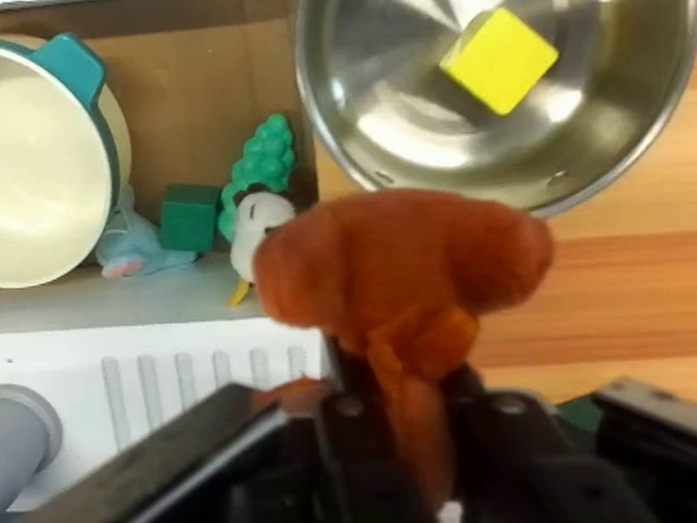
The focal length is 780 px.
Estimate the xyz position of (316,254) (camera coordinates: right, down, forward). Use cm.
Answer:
(-0.6, -0.1, 14.8)

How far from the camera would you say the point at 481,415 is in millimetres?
129

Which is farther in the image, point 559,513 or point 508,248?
point 508,248

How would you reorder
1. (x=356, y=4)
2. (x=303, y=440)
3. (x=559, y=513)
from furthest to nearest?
(x=356, y=4) > (x=303, y=440) > (x=559, y=513)

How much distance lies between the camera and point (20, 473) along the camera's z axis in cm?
35.1

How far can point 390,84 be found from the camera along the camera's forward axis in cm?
33.9

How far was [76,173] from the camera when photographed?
41.5 centimetres

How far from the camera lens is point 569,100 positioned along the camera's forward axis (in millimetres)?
339

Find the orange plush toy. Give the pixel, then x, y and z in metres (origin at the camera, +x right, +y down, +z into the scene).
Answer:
(402, 257), at (0.010, -0.001, 0.149)

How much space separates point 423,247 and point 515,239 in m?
0.02

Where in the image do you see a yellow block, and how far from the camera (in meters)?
(501, 63), 0.324 meters

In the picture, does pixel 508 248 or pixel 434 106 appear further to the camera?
pixel 434 106

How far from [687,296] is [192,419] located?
321mm

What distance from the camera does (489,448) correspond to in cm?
12.0

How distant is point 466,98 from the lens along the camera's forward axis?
1.120ft

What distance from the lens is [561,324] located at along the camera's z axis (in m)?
0.39

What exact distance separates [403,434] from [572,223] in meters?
0.27

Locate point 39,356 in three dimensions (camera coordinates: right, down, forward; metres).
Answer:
(-0.152, 0.047, 0.370)
